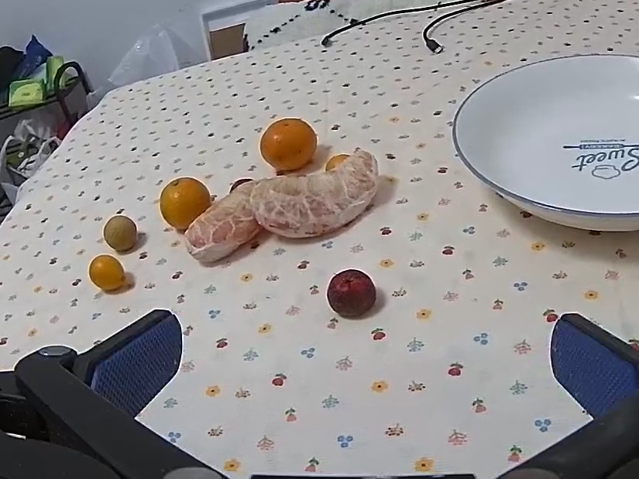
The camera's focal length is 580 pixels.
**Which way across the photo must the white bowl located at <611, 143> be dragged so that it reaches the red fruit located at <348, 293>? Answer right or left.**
left

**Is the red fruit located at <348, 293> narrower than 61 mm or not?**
yes

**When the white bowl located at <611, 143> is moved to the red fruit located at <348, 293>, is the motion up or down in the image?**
down

